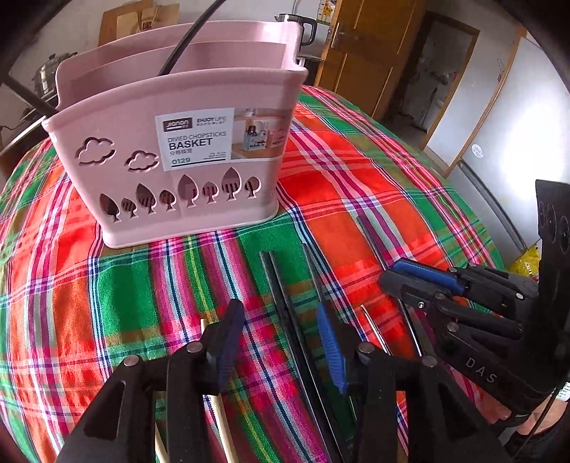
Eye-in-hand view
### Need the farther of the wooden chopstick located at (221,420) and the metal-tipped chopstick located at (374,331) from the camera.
metal-tipped chopstick

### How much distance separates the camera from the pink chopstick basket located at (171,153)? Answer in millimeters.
96

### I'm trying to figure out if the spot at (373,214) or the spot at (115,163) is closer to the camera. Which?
spot at (115,163)

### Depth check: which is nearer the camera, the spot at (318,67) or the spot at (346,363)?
spot at (346,363)

